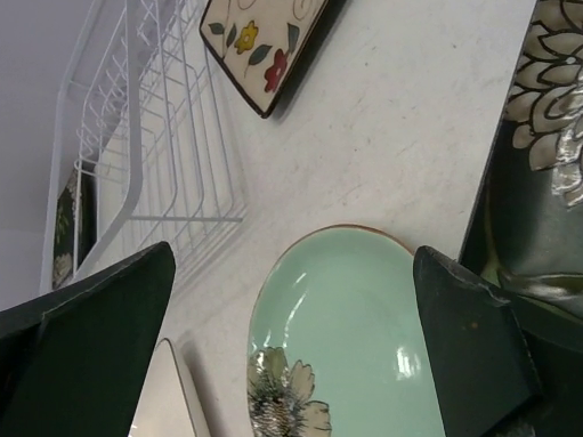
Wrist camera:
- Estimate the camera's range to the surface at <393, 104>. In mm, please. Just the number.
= 296
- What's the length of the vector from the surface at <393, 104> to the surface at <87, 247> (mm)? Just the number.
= 675
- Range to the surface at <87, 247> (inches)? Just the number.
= 31.6
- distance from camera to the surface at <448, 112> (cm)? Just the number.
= 26.0
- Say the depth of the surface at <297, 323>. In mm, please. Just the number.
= 334
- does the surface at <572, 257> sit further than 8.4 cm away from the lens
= Yes
